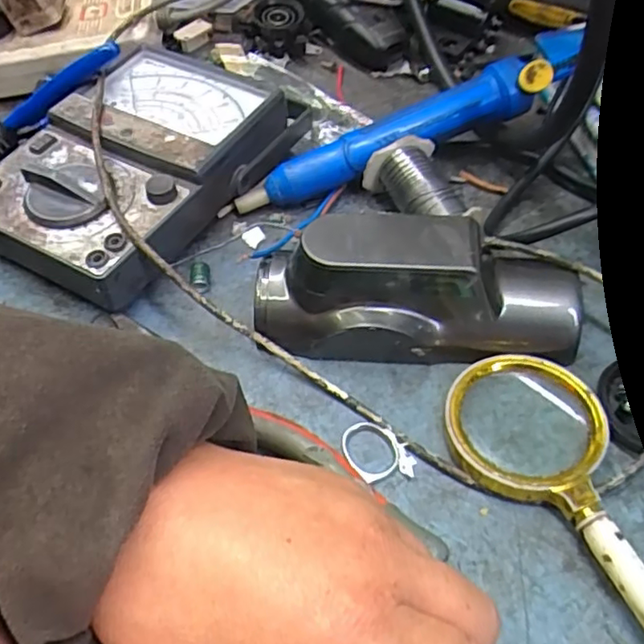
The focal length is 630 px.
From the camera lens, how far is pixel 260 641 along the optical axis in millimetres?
171

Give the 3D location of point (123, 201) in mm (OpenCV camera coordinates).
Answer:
(-105, -64, 335)

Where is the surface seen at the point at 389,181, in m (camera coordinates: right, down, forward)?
(0.038, -0.080, 0.357)

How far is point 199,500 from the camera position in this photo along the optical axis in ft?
0.638

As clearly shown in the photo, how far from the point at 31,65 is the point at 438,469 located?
38.2 cm

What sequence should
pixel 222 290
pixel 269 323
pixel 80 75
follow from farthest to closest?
1. pixel 80 75
2. pixel 222 290
3. pixel 269 323

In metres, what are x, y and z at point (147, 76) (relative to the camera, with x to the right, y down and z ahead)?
(-0.110, -0.155, 0.398)

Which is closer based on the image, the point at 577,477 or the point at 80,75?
the point at 577,477

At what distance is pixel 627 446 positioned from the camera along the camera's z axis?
27.5 cm

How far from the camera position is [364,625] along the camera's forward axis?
0.171 meters

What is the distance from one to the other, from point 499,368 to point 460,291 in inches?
1.76

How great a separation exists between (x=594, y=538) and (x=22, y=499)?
202 mm

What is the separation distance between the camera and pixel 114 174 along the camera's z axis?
1.126 feet

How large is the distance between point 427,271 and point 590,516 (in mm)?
119

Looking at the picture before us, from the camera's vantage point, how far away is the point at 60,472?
0.178m

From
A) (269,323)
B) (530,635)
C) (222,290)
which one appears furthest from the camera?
(222,290)

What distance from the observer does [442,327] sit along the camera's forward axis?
0.984 ft

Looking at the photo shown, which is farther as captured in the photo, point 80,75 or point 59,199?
point 80,75

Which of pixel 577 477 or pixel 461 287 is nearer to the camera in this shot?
pixel 577 477

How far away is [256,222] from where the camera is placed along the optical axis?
0.373 m

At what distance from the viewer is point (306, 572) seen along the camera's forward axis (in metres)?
0.178

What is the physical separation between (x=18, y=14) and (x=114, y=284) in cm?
23.7

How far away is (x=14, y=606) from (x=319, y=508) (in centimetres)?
8.8
